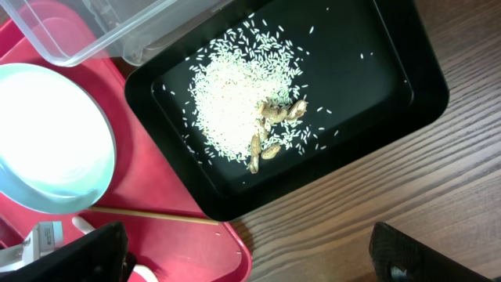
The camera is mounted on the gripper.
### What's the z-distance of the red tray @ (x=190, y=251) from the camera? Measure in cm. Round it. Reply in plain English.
It's roughly 35 centimeters from the lens.

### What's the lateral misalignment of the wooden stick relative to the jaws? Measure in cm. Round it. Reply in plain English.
Close to 20 centimeters left.

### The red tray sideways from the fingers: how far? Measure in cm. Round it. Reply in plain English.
Something like 8 centimeters left.

